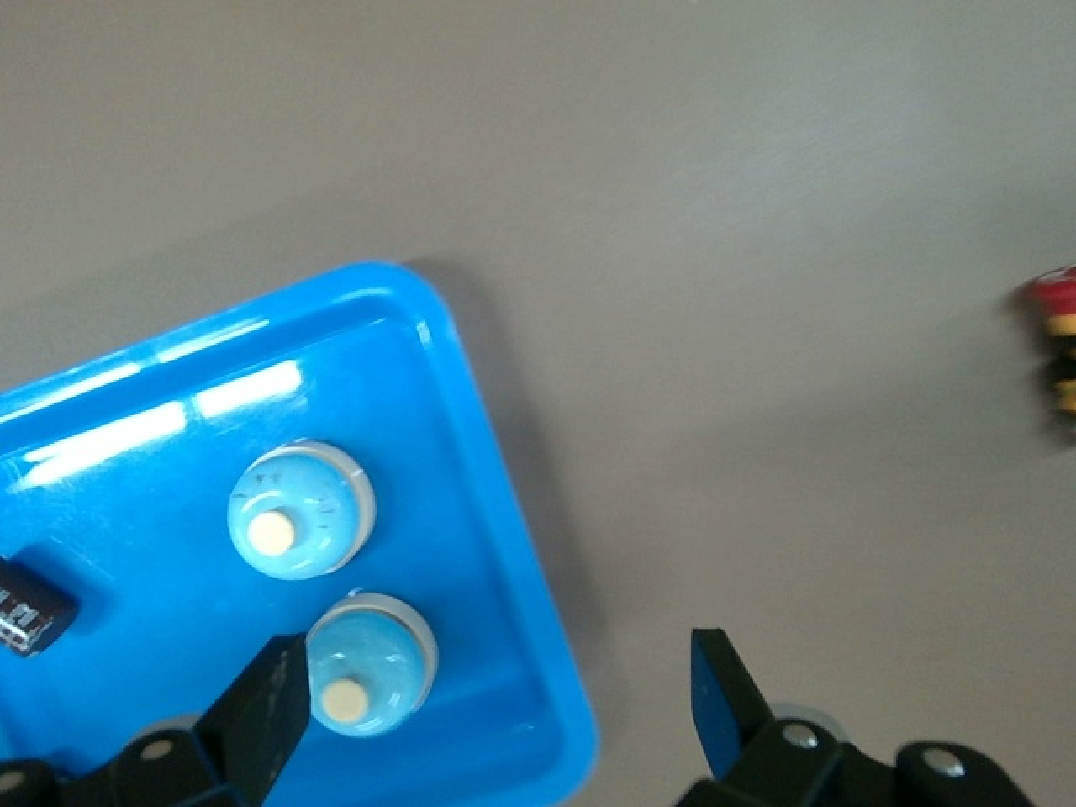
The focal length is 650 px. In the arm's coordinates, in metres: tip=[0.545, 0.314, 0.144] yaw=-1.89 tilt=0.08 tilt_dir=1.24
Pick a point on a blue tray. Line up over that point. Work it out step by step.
Blue tray: at (125, 449)
Going straight down, the gripper lands at: (542, 494)
Error right in the image ≈ -0.206 m
Error up in the image ≈ 0.024 m
Image right, in the arm's axes = (cos(yaw), sin(yaw)) = (cos(-1.89), sin(-1.89)) = (-0.314, -0.949)
Image up, in the arm's axes = (-sin(yaw), cos(yaw)) = (0.949, -0.314)
Move = error right × image right + error up × image up = -0.206 × (-0.314, -0.949) + 0.024 × (0.949, -0.314) = (0.087, 0.188) m
Goal = tip + move = (0.545, 0.314) + (0.087, 0.188) = (0.632, 0.502) m
Distance to move = √(0.087² + 0.188²) = 0.207 m
Lined up before moving (within 0.02 m)? 0.207 ≥ 0.02, so no
